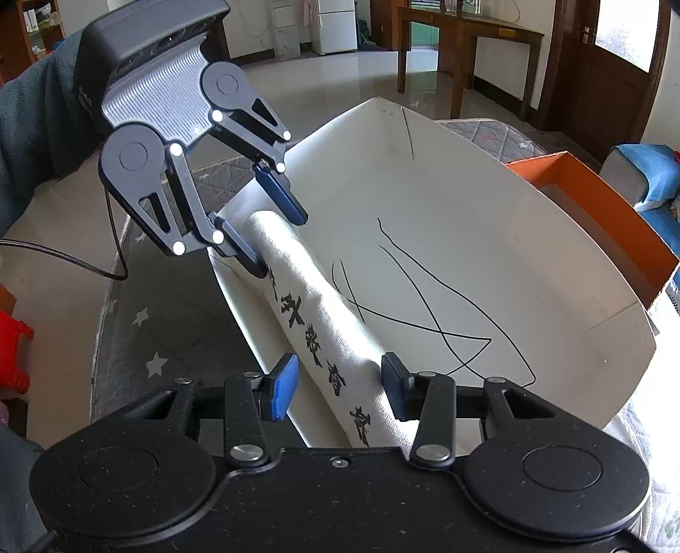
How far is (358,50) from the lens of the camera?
10.818ft

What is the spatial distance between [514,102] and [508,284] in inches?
104.17

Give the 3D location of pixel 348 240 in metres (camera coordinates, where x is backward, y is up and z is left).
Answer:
(-0.271, 0.036, -0.007)

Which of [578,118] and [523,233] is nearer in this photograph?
[523,233]

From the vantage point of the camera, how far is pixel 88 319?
3.776 feet

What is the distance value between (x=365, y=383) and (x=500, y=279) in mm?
149

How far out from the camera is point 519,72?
5.816 feet

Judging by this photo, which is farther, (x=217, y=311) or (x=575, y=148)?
(x=575, y=148)

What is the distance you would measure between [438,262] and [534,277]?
78 millimetres

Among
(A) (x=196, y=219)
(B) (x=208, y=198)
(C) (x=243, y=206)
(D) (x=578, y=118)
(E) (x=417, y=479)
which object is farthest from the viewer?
(D) (x=578, y=118)

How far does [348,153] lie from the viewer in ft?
0.89

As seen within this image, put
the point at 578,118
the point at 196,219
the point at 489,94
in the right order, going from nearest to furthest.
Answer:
the point at 196,219
the point at 578,118
the point at 489,94

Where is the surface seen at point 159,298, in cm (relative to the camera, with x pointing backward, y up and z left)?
(-27.4, -1.5, 17.6)

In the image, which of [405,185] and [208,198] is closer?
[405,185]

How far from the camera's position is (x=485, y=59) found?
6.675ft

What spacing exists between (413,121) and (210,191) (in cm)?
27.6

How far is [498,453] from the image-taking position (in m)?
0.05

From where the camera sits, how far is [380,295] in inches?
9.71

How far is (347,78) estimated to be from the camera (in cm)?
249.5

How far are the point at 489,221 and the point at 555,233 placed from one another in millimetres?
59

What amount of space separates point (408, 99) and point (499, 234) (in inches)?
94.82

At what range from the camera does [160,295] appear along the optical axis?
27.7cm

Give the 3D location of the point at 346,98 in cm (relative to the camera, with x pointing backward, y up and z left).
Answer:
(-218.8, 143.7, -4.8)
